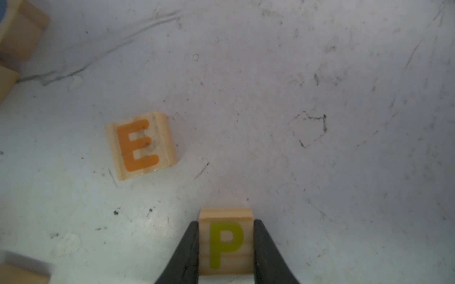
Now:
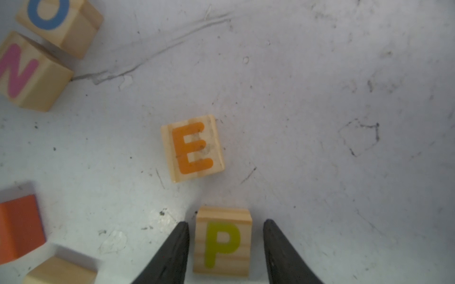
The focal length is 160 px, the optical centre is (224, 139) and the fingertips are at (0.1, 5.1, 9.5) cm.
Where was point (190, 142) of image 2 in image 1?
[135, 139]
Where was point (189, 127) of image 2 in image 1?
[133, 124]
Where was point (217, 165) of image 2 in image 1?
[163, 161]
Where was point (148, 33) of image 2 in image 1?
[97, 32]
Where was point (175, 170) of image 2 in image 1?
[121, 168]
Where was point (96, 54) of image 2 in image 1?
[43, 55]
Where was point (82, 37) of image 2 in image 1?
[26, 38]
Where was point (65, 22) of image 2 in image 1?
[3, 22]
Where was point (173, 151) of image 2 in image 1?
[119, 149]
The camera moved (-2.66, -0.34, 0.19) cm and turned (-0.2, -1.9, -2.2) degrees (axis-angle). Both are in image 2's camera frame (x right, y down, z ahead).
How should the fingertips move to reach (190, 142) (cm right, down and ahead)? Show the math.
In image 1: (135, 139)
Lens distortion: small
Without the rotation = (135, 139) rotated by (0.2, 1.9, 2.2) degrees = (142, 135)
Disparity in x = 142 - 190 = -48 px
Pixels from centre = 142 - 224 = -82 px
Depth = (focal length * move right - pixels from centre * move ahead) / disparity = (160 * (-2.66) - (-82) * 0.19) / (-48) = (-425.6 - (-15.58)) / (-48) = -410.02 / (-48) = 8.5 cm
Right of the camera = (x - centre x) * depth / focal length = (190 - 224) * 8.5 / 160 = -1.8 cm
Down from the camera = (y - centre y) * depth / focal length = (142 - 139) * 8.5 / 160 = 0.2 cm
Offset = (right, down, depth) - fingertips = (-1.8, 0.2, 8.5) - (0.1, 5.1, 9.5) = (-1.9, -4.9, -1.0) cm
Between the fingers? no
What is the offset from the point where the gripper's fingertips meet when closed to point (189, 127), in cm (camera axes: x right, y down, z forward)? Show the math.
In image 1: (133, 124)
Lens distortion: small
Without the rotation = (133, 124) rotated by (0.2, 1.9, 2.2) degrees = (140, 120)
Disparity in x = 140 - 189 = -49 px
Pixels from centre = 140 - 224 = -84 px
Depth = (focal length * move right - pixels from centre * move ahead) / disparity = (160 * (-2.66) - (-84) * 0.19) / (-49) = (-425.6 - (-15.96)) / (-49) = -409.64 / (-49) = 8.4 cm
Right of the camera = (x - centre x) * depth / focal length = (189 - 224) * 8.4 / 160 = -1.8 cm
Down from the camera = (y - centre y) * depth / focal length = (127 - 139) * 8.4 / 160 = -0.6 cm
Offset = (right, down, depth) - fingertips = (-1.8, -0.6, 8.4) - (0.1, 5.1, 9.5) = (-1.9, -5.7, -1.1) cm
Between the fingers? no
